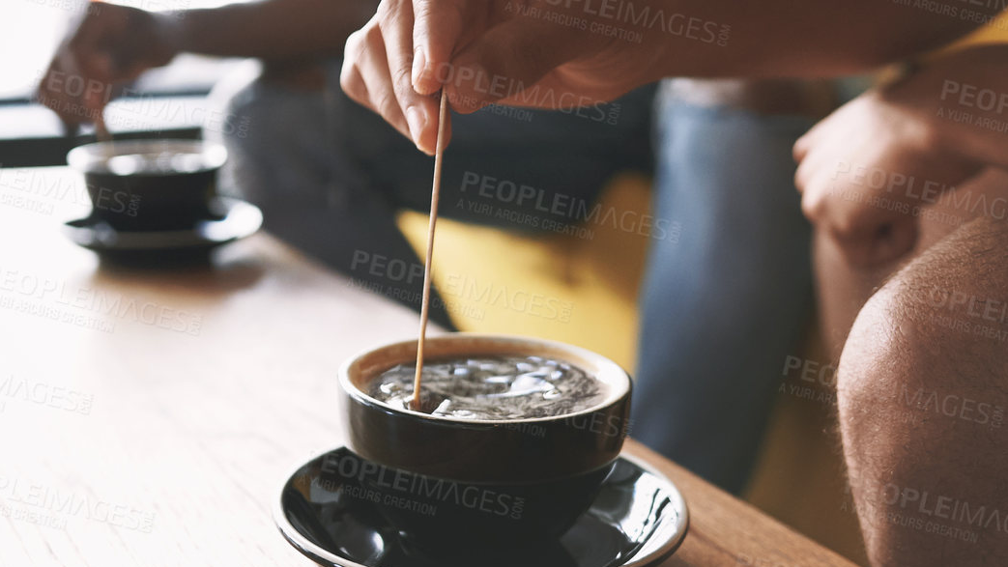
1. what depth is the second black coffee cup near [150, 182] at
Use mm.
918 mm
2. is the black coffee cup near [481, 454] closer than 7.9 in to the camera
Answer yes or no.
no
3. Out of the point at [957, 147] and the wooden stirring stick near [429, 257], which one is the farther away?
the point at [957, 147]
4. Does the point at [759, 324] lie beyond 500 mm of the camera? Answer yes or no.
yes
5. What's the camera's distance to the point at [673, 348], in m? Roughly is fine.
1.03 m
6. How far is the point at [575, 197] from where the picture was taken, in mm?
1261 mm
